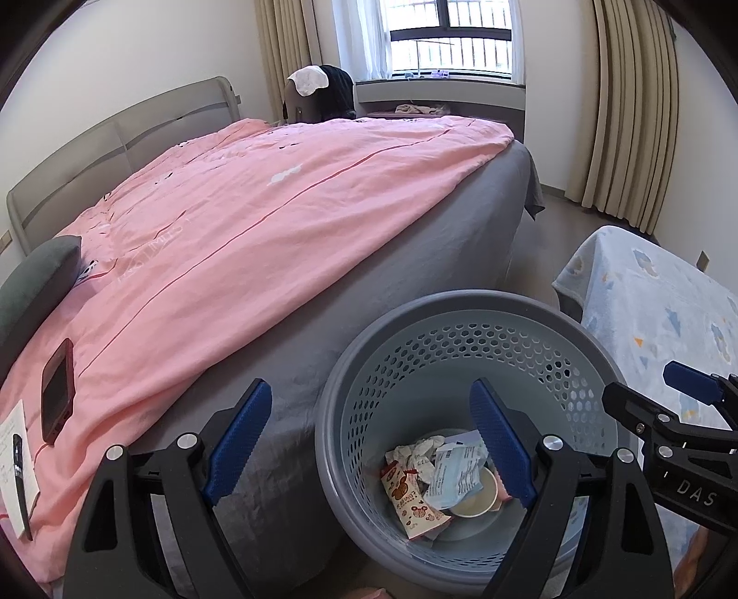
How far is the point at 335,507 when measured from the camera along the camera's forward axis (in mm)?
144

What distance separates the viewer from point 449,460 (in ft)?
0.948

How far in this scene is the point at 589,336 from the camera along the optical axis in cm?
20.7

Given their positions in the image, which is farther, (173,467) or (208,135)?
(208,135)

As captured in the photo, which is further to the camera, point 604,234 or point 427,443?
point 604,234

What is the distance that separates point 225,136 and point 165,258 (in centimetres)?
154.0

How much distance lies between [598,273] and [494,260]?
245 mm

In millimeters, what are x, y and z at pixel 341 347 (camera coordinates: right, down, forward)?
(-25, 28, 246)

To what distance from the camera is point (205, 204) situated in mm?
388

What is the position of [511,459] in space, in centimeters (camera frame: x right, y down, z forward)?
(4.5, 4.7, 7.4)

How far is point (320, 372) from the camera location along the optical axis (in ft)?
0.752

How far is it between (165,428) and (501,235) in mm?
656

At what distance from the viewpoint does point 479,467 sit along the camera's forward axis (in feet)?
0.884

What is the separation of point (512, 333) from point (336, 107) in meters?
1.847

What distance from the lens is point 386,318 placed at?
0.254 metres

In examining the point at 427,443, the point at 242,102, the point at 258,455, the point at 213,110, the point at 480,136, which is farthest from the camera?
the point at 242,102

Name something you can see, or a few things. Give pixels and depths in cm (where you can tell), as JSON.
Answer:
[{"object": "phone", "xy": [57, 392]}, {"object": "paper note", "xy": [8, 480]}, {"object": "bed", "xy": [415, 257], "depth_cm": 32.3}, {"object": "pink quilt", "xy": [240, 221], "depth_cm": 30.5}, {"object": "red snack wrapper", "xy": [412, 496], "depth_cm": 25.9}, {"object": "grey-blue perforated basket", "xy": [461, 302], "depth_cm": 27.1}]

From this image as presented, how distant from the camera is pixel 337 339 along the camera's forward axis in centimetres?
24.9
